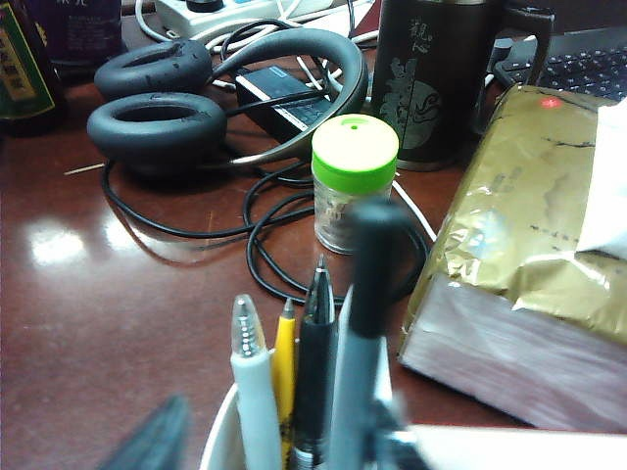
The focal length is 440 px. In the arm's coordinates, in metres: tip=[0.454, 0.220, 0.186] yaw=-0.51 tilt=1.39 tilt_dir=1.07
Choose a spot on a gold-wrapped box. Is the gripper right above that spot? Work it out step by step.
Gold-wrapped box: at (529, 225)
Where the gripper would land: below the picture
Offset right in the picture ≈ 0.097 m
Offset up in the picture ≈ 0.101 m
Picture right, in the arm's axes = (cos(yaw), sin(yaw)) = (cos(-0.51), sin(-0.51)) = (0.873, -0.488)
Picture up, in the arm's axes = (-sin(yaw), cos(yaw)) = (0.488, 0.873)
Move = offset right × picture right + offset up × picture up = 0.097 × (0.873, -0.488) + 0.101 × (0.488, 0.873) = (0.134, 0.041) m
New position = tip + move = (0.454, 0.220) + (0.134, 0.041) = (0.588, 0.261) m
Distance to move = √(0.134² + 0.041²) = 0.140 m
Lined up (within 0.02 m)? 0.140 ≥ 0.02, so no
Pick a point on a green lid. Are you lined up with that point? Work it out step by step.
Green lid: at (353, 180)
Where the gripper would land: below the picture
Offset right in the picture ≈ 0.024 m
Offset up in the picture ≈ 0.158 m
Picture right, in the arm's axes = (cos(yaw), sin(yaw)) = (cos(-0.51), sin(-0.51)) = (0.873, -0.488)
Picture up, in the arm's axes = (-sin(yaw), cos(yaw)) = (0.488, 0.873)
Move = offset right × picture right + offset up × picture up = 0.024 × (0.873, -0.488) + 0.158 × (0.488, 0.873) = (0.098, 0.126) m
New position = tip + move = (0.454, 0.220) + (0.098, 0.126) = (0.552, 0.346) m
Distance to move = √(0.098² + 0.126²) = 0.160 m
Lined up (within 0.02 m)? 0.160 ≥ 0.02, so no
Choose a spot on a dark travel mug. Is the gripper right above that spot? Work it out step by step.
Dark travel mug: at (432, 77)
Where the gripper would land: below the picture
Offset right in the picture ≈ 0.081 m
Offset up in the picture ≈ 0.259 m
Picture right, in the arm's axes = (cos(yaw), sin(yaw)) = (cos(-0.51), sin(-0.51)) = (0.873, -0.488)
Picture up, in the arm's axes = (-sin(yaw), cos(yaw)) = (0.488, 0.873)
Move = offset right × picture right + offset up × picture up = 0.081 × (0.873, -0.488) + 0.259 × (0.488, 0.873) = (0.197, 0.187) m
New position = tip + move = (0.454, 0.220) + (0.197, 0.187) = (0.651, 0.407) m
Distance to move = √(0.197² + 0.187²) = 0.272 m
Lined up (within 0.02 m)? 0.272 ≥ 0.02, so no
